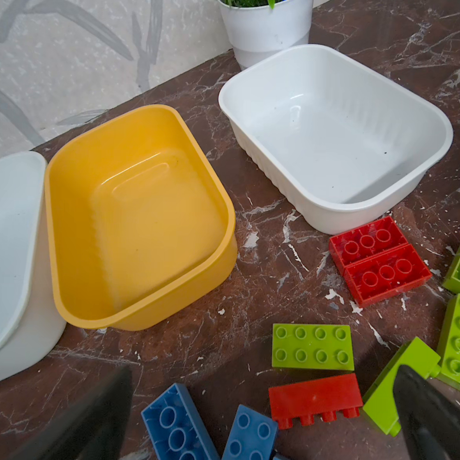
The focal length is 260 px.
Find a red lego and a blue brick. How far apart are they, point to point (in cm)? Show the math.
Red lego: pixel (322, 397), depth ≈ 18.4 cm
Blue brick: pixel (181, 442), depth ≈ 19.7 cm
Offset in the image plane ≈ 11.0 cm
Depth offset = 19.7 - 18.4 = 1.3 cm
Distance = √(offset in the image plane² + depth offset²) = √(11.0² + 1.3²) = 11.1 cm
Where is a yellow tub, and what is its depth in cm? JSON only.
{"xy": [140, 210], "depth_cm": 33.2}
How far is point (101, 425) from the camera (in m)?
0.078
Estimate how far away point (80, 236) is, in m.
0.289
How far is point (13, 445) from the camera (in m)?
0.226
